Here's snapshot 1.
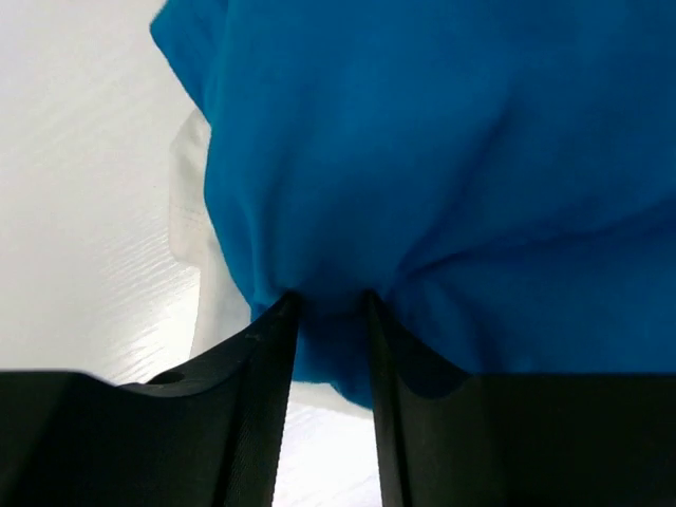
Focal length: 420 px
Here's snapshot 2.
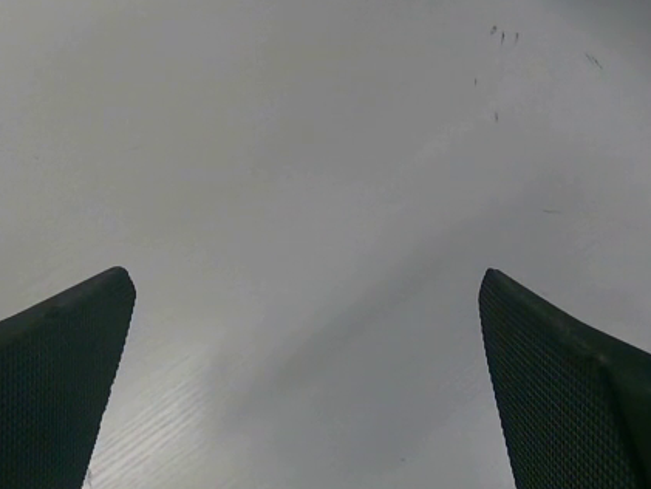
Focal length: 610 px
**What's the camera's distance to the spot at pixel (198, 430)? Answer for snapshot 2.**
44.6 centimetres

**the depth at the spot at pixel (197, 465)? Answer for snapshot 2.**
44.1 centimetres

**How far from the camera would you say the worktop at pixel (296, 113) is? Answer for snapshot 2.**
51.0 centimetres

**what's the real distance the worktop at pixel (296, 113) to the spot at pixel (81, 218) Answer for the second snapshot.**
19.2 centimetres

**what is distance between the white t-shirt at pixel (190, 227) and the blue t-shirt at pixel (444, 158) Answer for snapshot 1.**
11.4 centimetres

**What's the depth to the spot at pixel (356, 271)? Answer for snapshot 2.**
48.6 centimetres

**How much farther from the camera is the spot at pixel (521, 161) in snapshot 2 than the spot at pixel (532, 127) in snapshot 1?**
40.7 centimetres

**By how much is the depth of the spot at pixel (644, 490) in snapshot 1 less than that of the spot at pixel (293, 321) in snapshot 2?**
44.3 centimetres

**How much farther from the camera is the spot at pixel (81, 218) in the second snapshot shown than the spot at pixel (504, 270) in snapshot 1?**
32.8 centimetres

